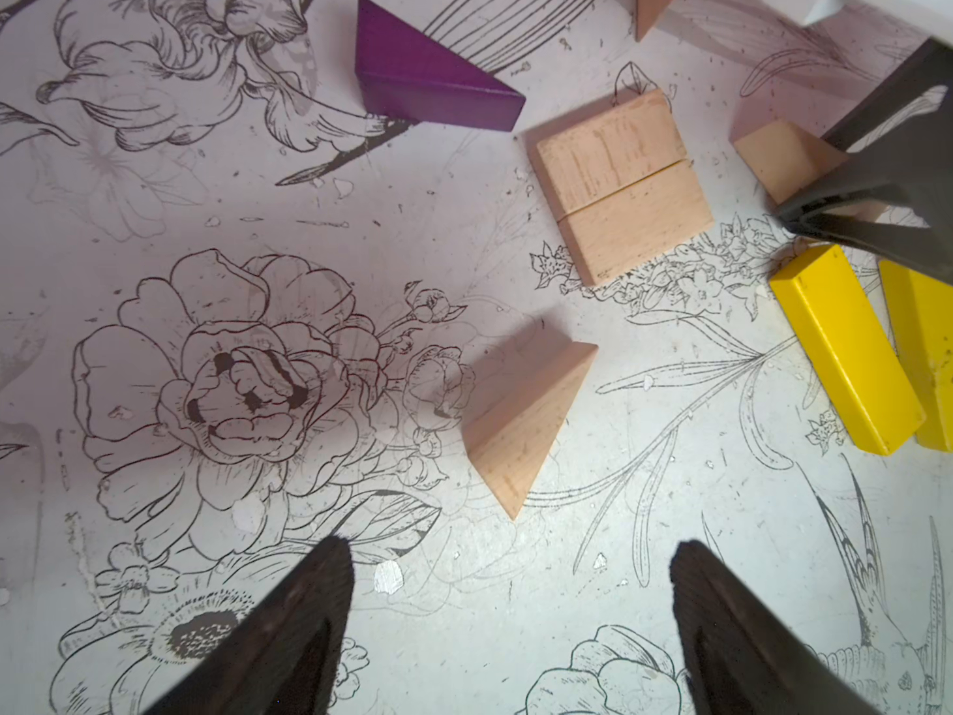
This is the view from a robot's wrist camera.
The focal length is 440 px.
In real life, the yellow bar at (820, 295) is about 9.5 cm long.
